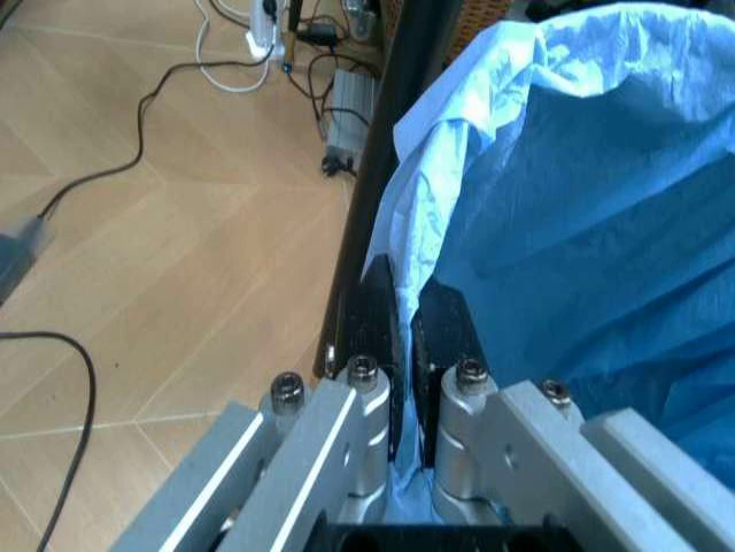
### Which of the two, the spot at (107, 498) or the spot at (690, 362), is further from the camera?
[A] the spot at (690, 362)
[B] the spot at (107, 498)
[B]

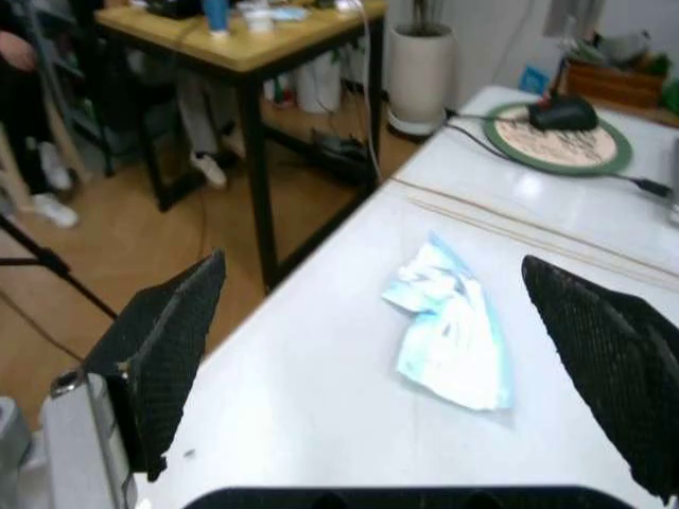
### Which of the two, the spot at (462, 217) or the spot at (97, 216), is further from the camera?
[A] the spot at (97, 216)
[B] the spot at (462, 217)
[A]

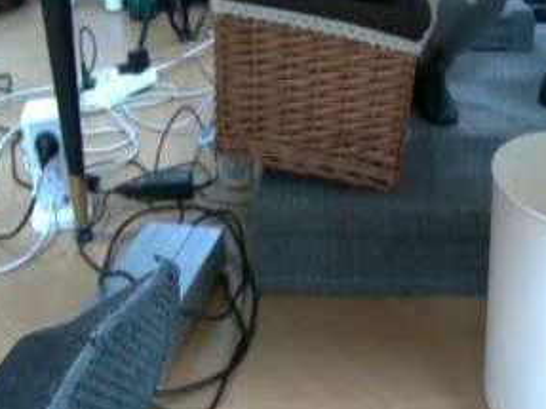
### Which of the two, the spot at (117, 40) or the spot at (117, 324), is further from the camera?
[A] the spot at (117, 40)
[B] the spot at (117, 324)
[A]

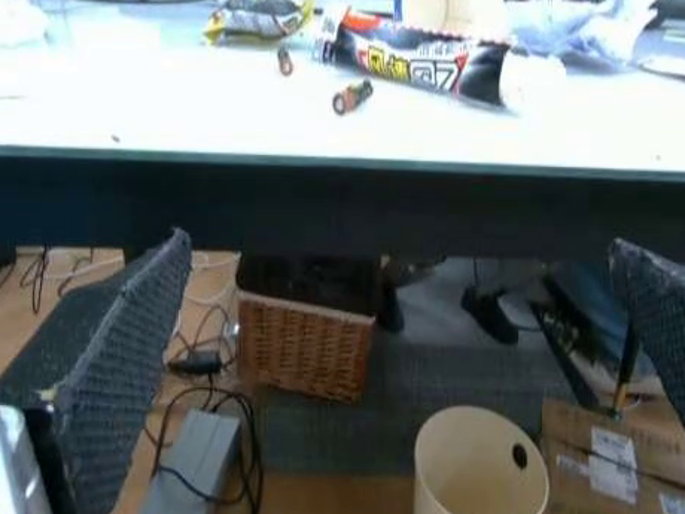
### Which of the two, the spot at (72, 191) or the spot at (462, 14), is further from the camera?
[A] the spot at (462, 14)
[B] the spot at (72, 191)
[A]

